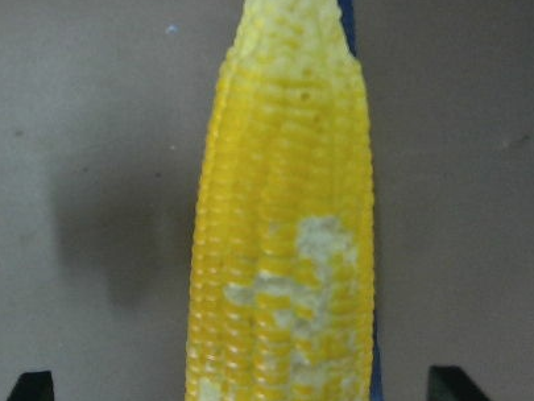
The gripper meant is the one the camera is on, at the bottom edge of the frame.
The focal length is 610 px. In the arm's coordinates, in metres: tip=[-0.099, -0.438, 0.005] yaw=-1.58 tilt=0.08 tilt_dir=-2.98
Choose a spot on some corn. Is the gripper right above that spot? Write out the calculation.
Corn: at (280, 319)
Spot straight below the gripper: (235, 384)
Gap right in the picture ≈ 0.010 m
Gap up in the picture ≈ 0.025 m
Picture right, in the arm's axes = (cos(yaw), sin(yaw)) = (cos(-1.58), sin(-1.58)) = (-0.009, -1.000)
Picture up, in the arm's axes = (-sin(yaw), cos(yaw)) = (1.000, -0.009)
Move = gap right · picture right + gap up · picture up = 0.010 · (-0.009, -1.000) + 0.025 · (1.000, -0.009) = (0.025, -0.010) m
Goal = tip + move = (-0.099, -0.438) + (0.025, -0.010) = (-0.074, -0.448) m
Distance to move = √(0.025² + (-0.010)²) = 0.027 m
Lined up (within 0.02 m)? 0.027 ≥ 0.02, so no
